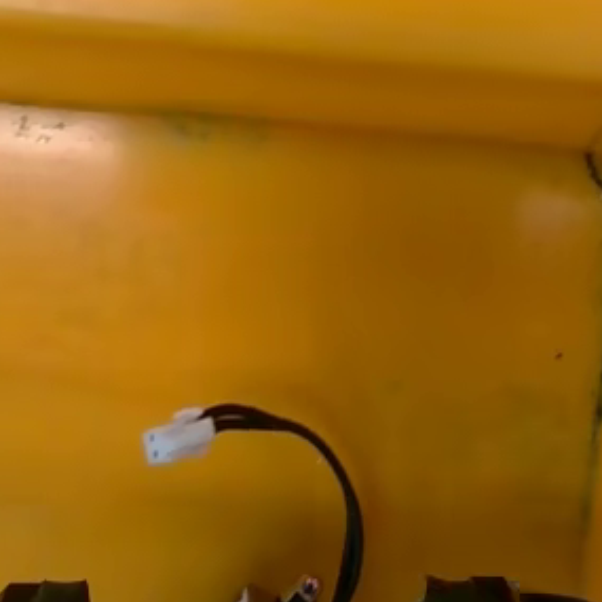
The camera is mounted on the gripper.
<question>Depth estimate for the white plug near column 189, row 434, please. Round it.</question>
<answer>15 centimetres</answer>
